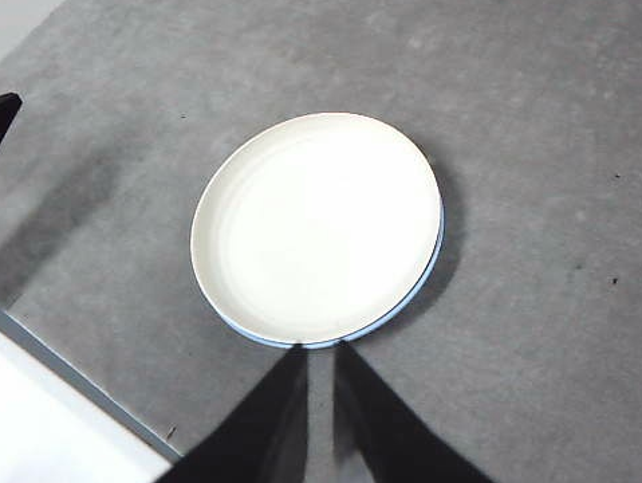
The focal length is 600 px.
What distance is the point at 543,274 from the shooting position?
427 millimetres

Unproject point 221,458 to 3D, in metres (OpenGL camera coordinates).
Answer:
(-0.013, -0.028, -0.081)

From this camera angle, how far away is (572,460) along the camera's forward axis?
366 mm

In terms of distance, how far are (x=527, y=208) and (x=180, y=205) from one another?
0.999 feet

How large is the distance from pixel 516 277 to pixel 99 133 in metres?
0.46

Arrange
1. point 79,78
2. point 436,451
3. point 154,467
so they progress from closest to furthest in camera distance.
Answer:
point 436,451 → point 154,467 → point 79,78

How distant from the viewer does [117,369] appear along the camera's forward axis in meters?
0.49

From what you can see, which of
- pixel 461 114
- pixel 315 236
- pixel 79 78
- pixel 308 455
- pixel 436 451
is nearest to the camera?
pixel 436 451

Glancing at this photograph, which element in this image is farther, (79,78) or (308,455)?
(79,78)

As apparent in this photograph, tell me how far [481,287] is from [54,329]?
0.36 metres

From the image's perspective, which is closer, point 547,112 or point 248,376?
point 248,376

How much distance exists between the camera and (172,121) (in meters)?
0.62

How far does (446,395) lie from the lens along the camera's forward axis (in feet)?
1.33

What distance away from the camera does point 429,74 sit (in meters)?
0.56

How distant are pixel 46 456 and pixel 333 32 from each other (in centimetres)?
46.7

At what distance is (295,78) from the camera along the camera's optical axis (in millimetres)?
604

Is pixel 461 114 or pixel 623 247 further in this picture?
pixel 461 114

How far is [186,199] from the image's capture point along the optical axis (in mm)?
563

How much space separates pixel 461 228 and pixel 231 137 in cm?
24.9

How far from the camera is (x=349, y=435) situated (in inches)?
3.92

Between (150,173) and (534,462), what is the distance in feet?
1.38

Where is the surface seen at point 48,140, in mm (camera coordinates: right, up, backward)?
(-300, 112, -663)

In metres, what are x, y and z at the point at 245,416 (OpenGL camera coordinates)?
(-0.011, -0.026, -0.092)
